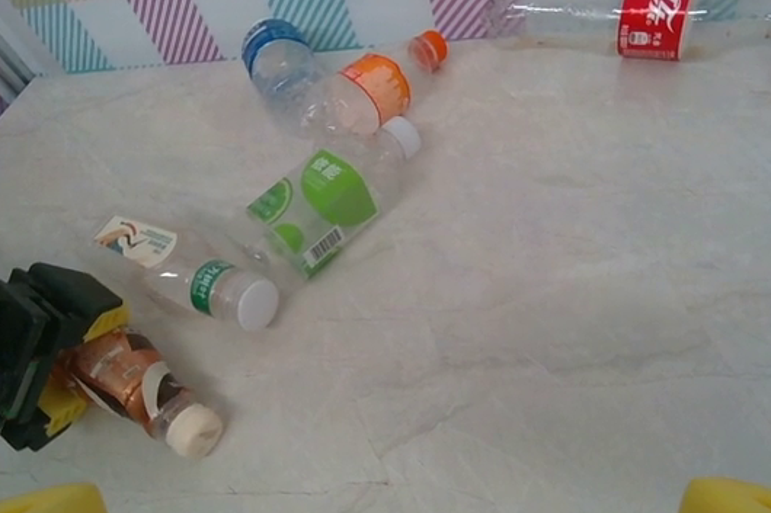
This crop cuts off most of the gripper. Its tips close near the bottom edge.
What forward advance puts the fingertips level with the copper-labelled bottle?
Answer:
approx. 234 mm
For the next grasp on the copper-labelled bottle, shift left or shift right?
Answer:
left
